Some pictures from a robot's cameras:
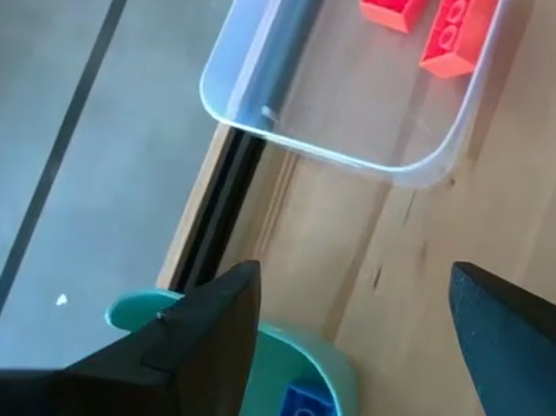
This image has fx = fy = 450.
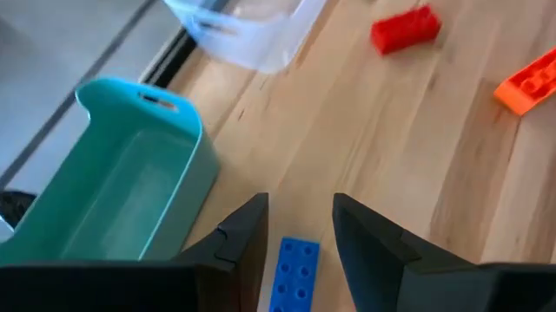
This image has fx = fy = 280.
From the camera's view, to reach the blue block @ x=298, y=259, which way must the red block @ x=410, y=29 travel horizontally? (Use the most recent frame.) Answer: left
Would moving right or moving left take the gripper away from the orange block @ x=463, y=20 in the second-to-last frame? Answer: left
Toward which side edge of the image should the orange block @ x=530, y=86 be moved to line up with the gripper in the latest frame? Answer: left
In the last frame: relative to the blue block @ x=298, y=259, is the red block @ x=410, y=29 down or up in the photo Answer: up
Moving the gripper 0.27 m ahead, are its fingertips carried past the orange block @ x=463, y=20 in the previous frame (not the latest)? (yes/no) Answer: yes
